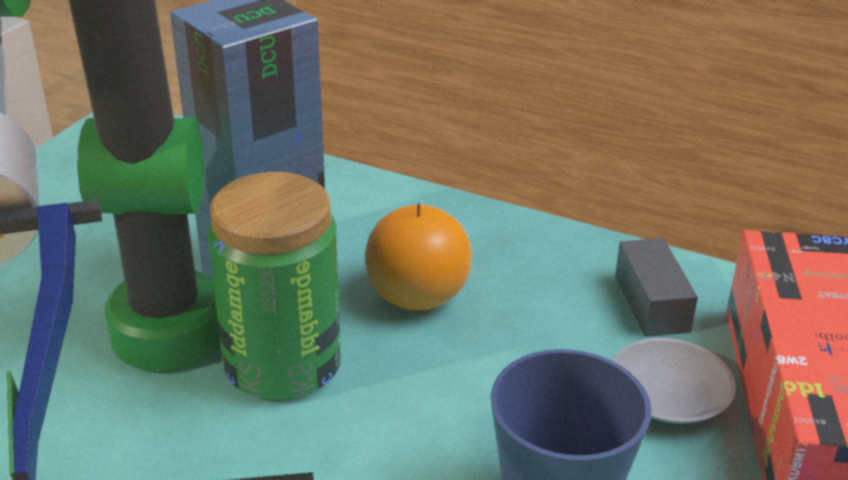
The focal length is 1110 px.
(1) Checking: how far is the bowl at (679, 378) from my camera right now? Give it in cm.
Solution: 72.0 cm
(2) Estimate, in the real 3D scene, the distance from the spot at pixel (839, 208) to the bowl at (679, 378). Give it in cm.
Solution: 51.2 cm
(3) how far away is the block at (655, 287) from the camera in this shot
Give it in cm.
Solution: 75.4 cm
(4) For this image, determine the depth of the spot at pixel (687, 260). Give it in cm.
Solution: 83.4 cm
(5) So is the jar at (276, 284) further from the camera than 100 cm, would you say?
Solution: No
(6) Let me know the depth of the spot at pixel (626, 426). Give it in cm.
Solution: 60.9 cm
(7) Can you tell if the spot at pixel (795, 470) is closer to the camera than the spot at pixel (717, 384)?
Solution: Yes
